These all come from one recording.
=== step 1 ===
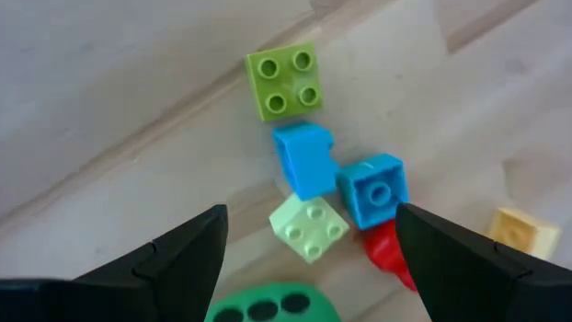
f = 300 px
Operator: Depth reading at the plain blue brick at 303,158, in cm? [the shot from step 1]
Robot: Approx. 14 cm.
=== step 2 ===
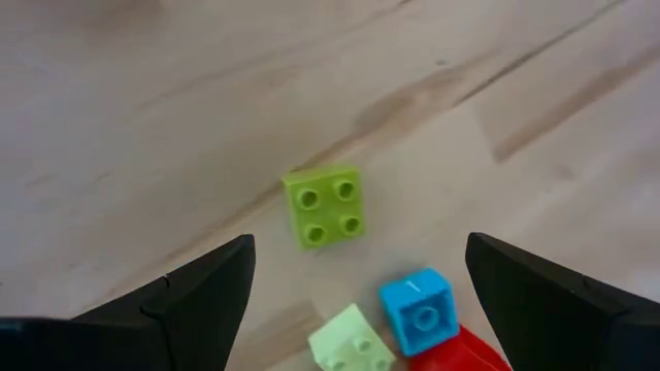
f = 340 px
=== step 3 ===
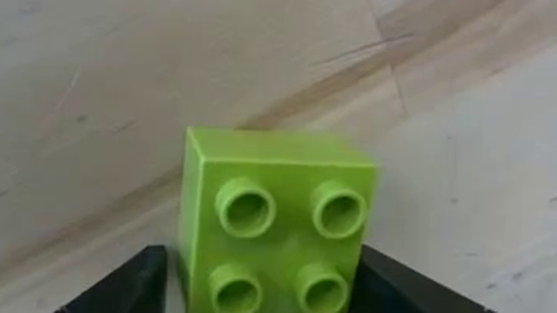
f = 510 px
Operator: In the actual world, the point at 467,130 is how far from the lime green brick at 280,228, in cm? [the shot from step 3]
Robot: Approx. 5 cm.
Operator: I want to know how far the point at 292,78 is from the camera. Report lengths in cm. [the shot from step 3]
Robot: Approx. 10 cm.
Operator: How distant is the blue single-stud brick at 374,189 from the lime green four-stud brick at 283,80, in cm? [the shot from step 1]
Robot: Approx. 8 cm.
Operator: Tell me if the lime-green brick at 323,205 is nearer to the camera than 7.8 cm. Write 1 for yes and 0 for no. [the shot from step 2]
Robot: 0
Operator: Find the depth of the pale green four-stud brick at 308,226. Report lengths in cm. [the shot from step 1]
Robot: Approx. 16 cm.
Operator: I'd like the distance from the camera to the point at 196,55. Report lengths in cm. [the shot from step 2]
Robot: Approx. 13 cm.
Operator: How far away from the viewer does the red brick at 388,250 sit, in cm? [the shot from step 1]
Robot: Approx. 17 cm.
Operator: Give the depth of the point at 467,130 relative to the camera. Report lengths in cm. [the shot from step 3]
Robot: Approx. 12 cm.
